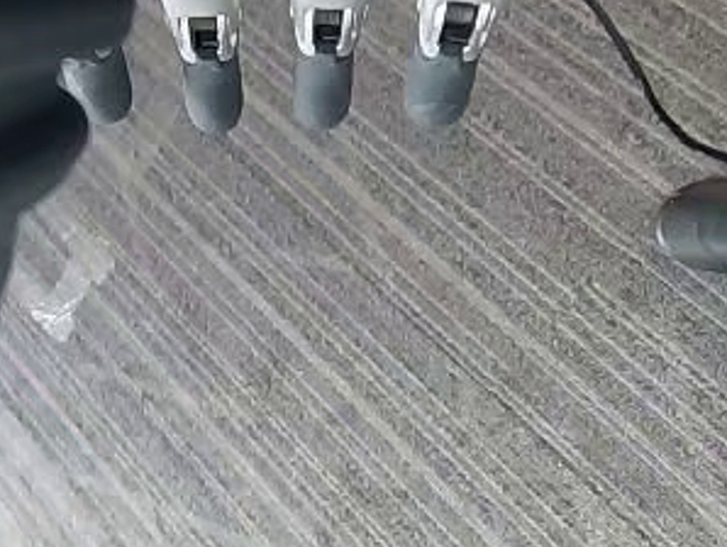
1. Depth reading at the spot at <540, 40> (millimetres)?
615
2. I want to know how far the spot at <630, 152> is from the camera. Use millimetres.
603
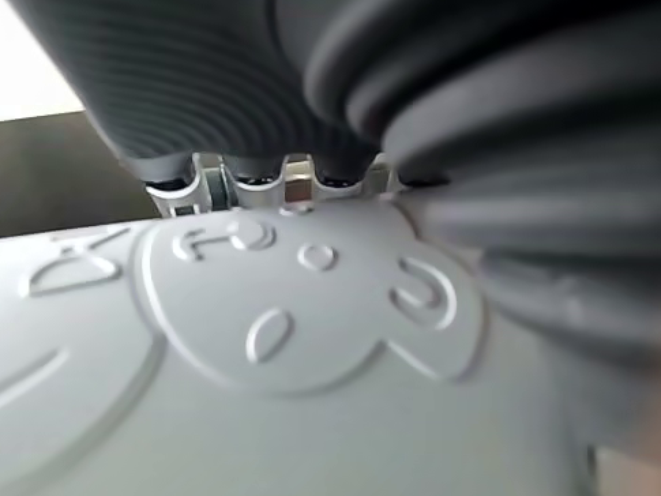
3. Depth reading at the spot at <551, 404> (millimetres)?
69
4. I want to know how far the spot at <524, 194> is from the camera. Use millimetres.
59
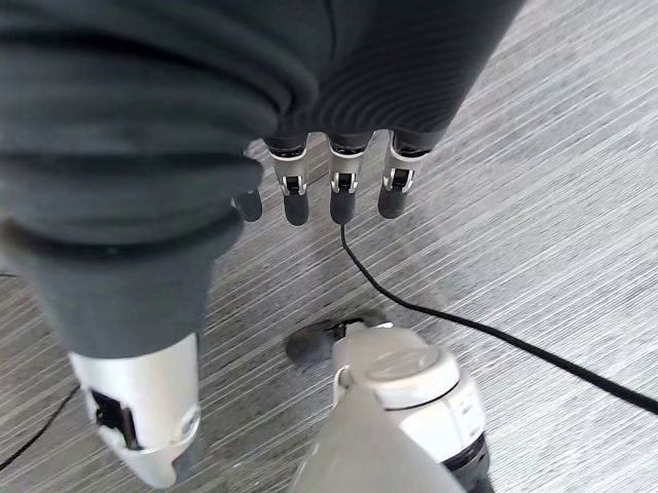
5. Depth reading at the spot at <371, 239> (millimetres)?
571
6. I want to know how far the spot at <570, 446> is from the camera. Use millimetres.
523
